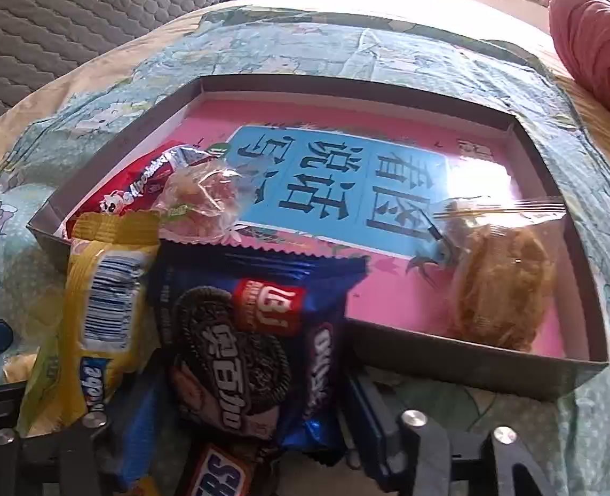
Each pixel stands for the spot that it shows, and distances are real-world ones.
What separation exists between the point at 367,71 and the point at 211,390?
1.242ft

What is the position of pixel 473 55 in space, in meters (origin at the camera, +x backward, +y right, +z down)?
(-0.440, 0.302, -0.331)

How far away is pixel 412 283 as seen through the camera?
150 mm

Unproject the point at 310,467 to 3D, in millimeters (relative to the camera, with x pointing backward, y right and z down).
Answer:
(-99, 5, 79)

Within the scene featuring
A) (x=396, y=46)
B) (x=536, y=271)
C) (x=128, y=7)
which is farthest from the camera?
(x=128, y=7)

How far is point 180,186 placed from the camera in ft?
0.478

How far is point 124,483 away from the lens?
0.172ft

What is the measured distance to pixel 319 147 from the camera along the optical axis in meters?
0.229

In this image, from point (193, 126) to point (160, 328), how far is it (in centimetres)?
22.0

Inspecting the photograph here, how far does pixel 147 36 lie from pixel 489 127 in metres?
0.697

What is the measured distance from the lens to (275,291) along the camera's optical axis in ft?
0.269

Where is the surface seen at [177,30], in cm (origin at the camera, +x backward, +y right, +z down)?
(-55.5, -25.0, -47.8)

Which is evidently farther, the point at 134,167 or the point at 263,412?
the point at 134,167

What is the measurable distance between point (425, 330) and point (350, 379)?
0.189ft

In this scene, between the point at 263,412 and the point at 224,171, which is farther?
the point at 224,171

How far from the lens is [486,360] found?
0.100 m

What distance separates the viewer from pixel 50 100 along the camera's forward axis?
35.5 cm

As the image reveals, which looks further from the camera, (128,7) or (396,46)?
(128,7)

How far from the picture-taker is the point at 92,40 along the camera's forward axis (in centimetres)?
51.7

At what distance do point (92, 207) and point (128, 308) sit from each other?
0.313 ft

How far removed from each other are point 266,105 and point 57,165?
20.6cm

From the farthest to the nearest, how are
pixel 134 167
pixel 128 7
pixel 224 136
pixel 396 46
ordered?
1. pixel 128 7
2. pixel 396 46
3. pixel 224 136
4. pixel 134 167

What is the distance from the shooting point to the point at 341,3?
715mm
